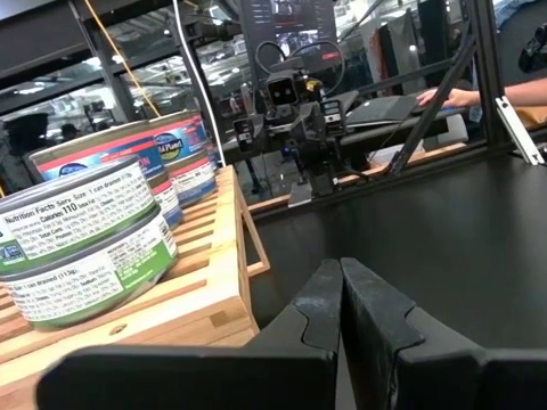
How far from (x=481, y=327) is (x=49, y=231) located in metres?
0.317

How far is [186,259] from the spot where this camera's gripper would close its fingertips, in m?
0.128

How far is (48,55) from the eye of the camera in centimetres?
254.6

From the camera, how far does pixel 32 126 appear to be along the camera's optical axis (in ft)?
10.283

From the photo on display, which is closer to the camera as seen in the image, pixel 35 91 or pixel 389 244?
pixel 389 244

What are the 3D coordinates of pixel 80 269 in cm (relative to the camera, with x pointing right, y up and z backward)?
(-8.5, -2.9, -17.2)

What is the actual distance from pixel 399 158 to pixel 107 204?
69.3 cm

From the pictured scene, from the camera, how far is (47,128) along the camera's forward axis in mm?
3150

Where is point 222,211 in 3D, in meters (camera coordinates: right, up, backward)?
(-0.039, -0.005, -0.294)

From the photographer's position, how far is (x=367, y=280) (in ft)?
0.281

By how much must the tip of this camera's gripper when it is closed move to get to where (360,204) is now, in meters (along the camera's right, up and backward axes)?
(0.138, 0.021, -0.551)

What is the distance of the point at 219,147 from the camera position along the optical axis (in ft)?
3.276

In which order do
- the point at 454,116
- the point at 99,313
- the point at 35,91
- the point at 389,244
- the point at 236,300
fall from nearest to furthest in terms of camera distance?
the point at 236,300
the point at 99,313
the point at 389,244
the point at 454,116
the point at 35,91

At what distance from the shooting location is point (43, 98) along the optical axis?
3.059m

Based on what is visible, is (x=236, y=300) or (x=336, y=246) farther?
(x=336, y=246)

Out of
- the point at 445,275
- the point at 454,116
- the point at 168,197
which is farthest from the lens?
the point at 454,116

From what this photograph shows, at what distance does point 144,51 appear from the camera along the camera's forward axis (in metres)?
2.924

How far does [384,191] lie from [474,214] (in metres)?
0.209

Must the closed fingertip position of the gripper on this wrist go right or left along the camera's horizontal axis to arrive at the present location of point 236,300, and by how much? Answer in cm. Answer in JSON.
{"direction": "left", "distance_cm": 3.5}

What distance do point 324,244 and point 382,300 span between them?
491 mm

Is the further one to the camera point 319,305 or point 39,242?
point 39,242

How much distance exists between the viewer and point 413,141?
2.471ft

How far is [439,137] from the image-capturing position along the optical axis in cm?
98.6

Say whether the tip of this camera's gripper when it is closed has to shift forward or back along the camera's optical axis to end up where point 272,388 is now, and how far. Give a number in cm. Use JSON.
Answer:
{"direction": "back", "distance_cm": 7.2}

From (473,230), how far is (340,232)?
198 millimetres

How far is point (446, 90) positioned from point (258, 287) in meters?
0.558

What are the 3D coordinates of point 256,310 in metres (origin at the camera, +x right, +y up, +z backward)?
(-0.019, -0.130, -0.458)
